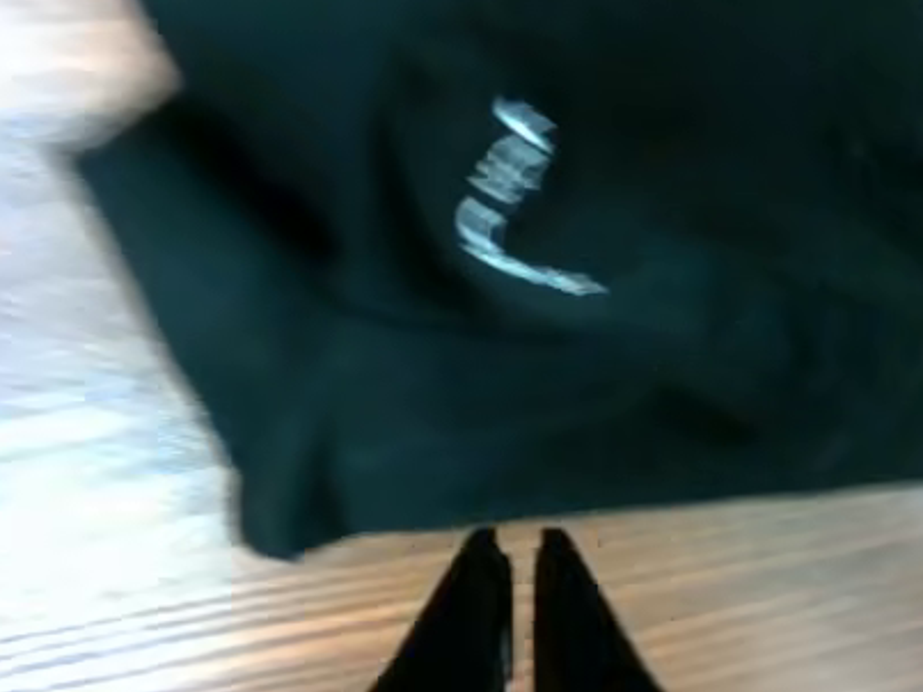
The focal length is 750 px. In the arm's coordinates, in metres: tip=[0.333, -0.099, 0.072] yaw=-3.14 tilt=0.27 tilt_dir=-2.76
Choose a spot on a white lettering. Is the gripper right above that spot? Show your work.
White lettering: pixel (514, 198)
Spot straight below the gripper: (435, 329)
Error right in the picture ≈ 0.019 m
Error up in the picture ≈ 0.029 m
Picture right, in the arm's axes = (cos(yaw), sin(yaw)) = (cos(-3.14), sin(-3.14)) = (-1.000, -0.002)
Picture up, in the arm's axes = (-sin(yaw), cos(yaw)) = (0.002, -1.000)
Move = error right * picture right + error up * picture up = 0.019 * (-1.000, -0.002) + 0.029 * (0.002, -1.000) = (-0.019, -0.029) m
Goal = tip + move = (0.333, -0.099) + (-0.019, -0.029) = (0.314, -0.128) m
Length of the move = sqrt((-0.019)^2 + (-0.029)^2) = 0.035 m
Lined up (within 0.02 m)? 0.035 >= 0.02, so no
